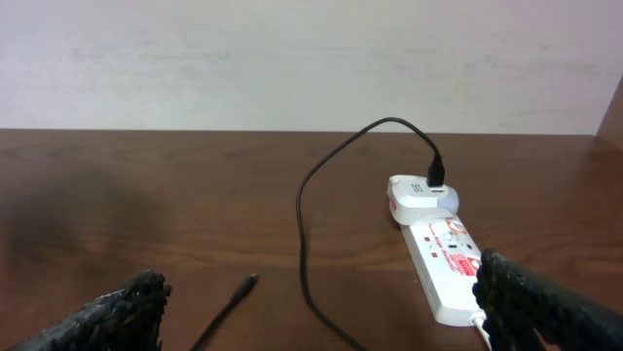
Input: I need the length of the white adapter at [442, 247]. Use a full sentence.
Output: In the real world, the longest dimension of the white adapter at [442, 247] is about 15.3 cm.
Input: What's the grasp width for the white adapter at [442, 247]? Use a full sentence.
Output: The estimated width of the white adapter at [442, 247] is 5.9 cm.
